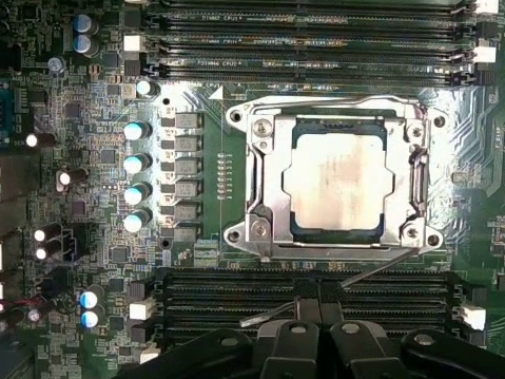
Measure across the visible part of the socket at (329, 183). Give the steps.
True size ≈ 8.4 cm
Edge pixels: (246, 182), (427, 185)
Size in the image = sqrt((427 - 246)^2 + (185 - 182)^2) = 181 px
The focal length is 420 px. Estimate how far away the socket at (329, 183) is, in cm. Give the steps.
Distance = focal length * true size / size in the image = 420 * 8.4 / 181 = 19.5 cm
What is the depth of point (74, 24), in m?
0.183
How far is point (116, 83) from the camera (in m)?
0.193
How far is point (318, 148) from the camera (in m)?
0.188
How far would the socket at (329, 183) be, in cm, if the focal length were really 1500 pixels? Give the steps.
Distance = focal length * true size / size in the image = 1500 * 8.4 / 181 = 69.6 cm
